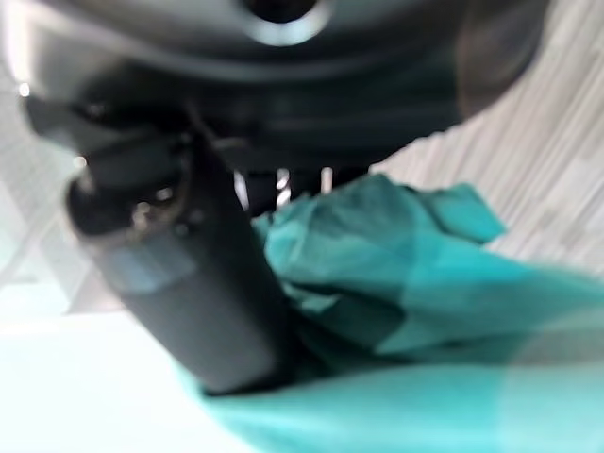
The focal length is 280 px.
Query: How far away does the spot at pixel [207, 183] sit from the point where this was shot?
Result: 57mm
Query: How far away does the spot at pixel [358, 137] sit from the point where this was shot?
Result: 66mm
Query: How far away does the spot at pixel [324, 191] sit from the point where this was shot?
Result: 131mm
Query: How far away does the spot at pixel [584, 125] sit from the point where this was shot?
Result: 669mm
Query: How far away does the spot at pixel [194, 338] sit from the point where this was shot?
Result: 68mm
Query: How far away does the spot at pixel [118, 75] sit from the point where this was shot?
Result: 48mm
